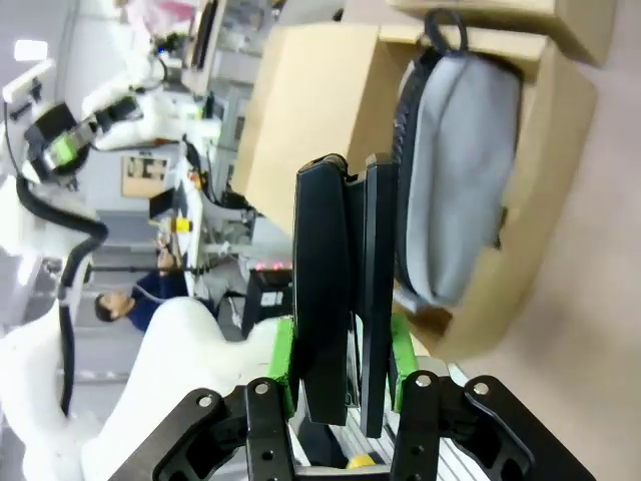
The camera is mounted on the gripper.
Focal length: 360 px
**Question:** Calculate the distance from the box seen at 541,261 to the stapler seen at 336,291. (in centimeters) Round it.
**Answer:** Roughly 22 cm.

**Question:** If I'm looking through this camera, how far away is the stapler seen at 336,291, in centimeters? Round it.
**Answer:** Roughly 13 cm.

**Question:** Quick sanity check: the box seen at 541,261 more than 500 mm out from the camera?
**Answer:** No.

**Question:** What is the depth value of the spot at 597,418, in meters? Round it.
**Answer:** Roughly 0.20 m.

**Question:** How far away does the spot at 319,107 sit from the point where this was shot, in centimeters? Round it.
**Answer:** Roughly 37 cm.

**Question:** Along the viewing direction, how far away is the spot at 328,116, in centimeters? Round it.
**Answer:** Roughly 37 cm.

